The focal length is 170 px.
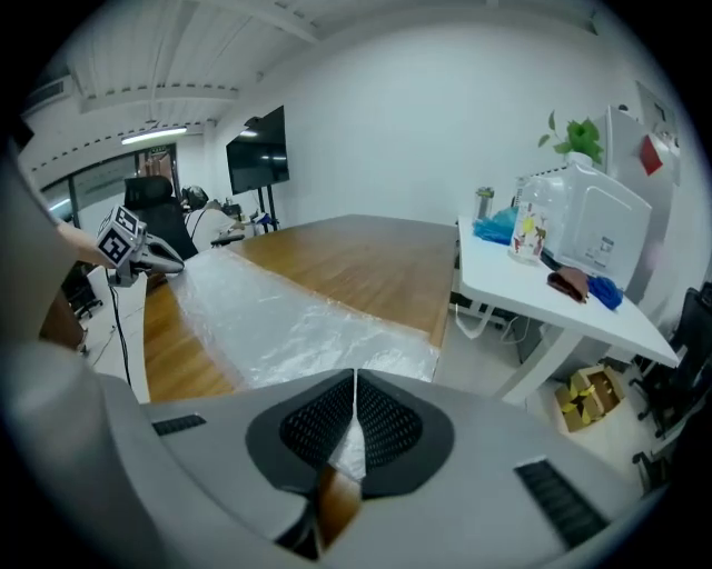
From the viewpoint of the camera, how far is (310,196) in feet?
5.282

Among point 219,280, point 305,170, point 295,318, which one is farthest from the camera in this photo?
point 305,170

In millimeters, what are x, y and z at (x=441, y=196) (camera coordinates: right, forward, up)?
(597, 1022, 610)

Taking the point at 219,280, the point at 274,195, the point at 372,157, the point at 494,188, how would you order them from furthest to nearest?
the point at 274,195 > the point at 372,157 > the point at 494,188 > the point at 219,280

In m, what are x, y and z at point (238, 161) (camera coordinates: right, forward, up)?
(-1.320, 1.414, 1.374)

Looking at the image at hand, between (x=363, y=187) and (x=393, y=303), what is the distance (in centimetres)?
138.1

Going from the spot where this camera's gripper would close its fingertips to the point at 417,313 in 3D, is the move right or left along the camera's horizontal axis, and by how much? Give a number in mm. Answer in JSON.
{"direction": "right", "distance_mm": 74}

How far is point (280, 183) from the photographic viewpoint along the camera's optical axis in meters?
1.750

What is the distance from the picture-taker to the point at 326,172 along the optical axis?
4.596 feet

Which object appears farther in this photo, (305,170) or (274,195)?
(274,195)

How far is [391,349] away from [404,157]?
1.353m

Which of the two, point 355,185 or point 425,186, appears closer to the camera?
point 425,186

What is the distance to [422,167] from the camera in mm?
998

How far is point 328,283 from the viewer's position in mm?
234

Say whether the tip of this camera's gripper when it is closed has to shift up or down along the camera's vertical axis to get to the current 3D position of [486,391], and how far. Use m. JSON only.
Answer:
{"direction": "down", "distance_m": 0.513}

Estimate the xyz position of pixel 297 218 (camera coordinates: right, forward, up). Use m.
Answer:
(-0.683, 1.845, 0.765)

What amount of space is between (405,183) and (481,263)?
1.135 m

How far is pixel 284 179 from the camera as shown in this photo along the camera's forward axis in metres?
1.257

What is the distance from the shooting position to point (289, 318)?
17.7cm

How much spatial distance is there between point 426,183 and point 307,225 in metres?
0.930

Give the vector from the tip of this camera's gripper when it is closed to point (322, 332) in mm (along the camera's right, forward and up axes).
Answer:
(-26, 53, 4)

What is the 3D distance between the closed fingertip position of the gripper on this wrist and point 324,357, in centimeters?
3.9

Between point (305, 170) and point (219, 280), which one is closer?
point (219, 280)

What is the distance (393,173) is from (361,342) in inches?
53.01

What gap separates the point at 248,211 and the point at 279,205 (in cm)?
87.8

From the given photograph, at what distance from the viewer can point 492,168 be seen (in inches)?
30.00

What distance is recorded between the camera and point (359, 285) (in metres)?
0.231
